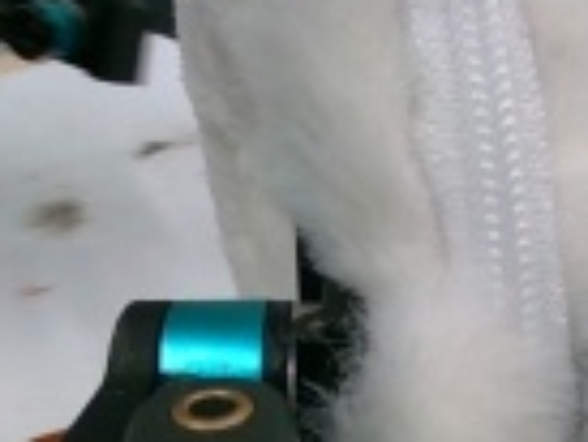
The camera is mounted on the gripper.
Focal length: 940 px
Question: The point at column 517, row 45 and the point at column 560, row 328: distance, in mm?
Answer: Approximately 29 mm.

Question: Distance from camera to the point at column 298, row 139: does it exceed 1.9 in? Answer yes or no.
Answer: Yes

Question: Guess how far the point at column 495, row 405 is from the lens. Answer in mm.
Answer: Maybe 87 mm.

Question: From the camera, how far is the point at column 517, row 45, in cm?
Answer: Around 9.4 cm.

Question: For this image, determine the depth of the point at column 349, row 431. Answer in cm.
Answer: 9.2 cm.

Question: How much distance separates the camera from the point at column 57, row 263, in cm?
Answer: Roughly 38.5 cm from the viewpoint.

